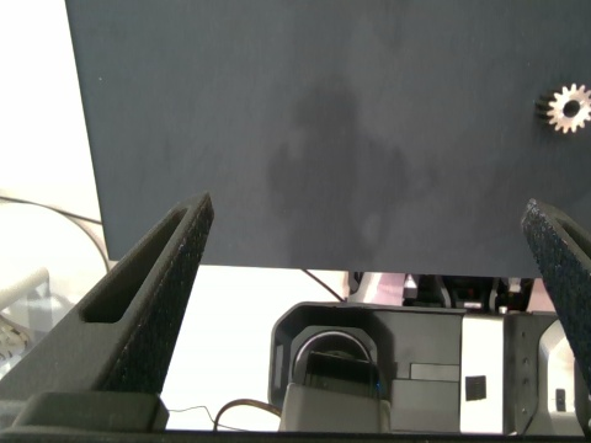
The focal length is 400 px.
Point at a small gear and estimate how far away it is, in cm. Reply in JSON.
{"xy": [565, 108], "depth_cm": 36.3}
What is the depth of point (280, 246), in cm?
42.4
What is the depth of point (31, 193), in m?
1.083
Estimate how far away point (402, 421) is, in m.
0.487
